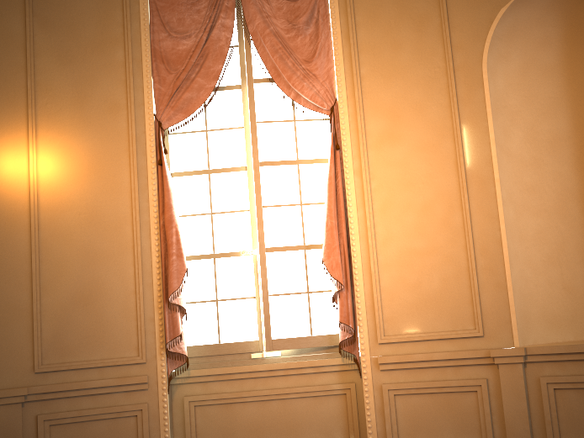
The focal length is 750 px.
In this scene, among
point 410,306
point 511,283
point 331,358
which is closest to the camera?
point 511,283

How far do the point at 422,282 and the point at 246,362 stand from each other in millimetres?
1373

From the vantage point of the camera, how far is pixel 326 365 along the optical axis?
17.0ft

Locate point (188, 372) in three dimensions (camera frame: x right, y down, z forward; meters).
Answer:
(-0.72, 1.08, 5.26)

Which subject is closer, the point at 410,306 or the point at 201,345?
the point at 410,306

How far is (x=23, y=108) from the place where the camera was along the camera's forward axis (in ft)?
16.7

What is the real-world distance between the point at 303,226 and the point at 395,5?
1675 millimetres

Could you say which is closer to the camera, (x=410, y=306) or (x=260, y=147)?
(x=410, y=306)

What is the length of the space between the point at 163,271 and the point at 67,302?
2.13 feet

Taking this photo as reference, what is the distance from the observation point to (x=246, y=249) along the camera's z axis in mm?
5396

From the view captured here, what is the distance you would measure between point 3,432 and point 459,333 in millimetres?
2902

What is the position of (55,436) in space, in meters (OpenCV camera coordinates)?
(-1.50, 1.39, 4.84)

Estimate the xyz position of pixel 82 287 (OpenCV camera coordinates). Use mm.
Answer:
(-1390, 454, 5034)

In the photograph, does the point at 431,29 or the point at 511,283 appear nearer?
the point at 511,283

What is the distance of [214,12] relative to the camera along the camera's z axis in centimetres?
541

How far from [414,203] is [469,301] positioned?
74 centimetres

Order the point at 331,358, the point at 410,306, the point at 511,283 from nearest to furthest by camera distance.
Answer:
the point at 511,283
the point at 410,306
the point at 331,358

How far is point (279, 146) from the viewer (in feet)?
17.7

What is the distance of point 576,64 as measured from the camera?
4891 millimetres

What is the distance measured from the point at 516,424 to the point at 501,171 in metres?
1.57

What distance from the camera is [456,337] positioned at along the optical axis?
15.5 ft

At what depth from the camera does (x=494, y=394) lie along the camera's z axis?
15.1ft

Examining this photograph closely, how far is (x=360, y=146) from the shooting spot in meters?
5.11
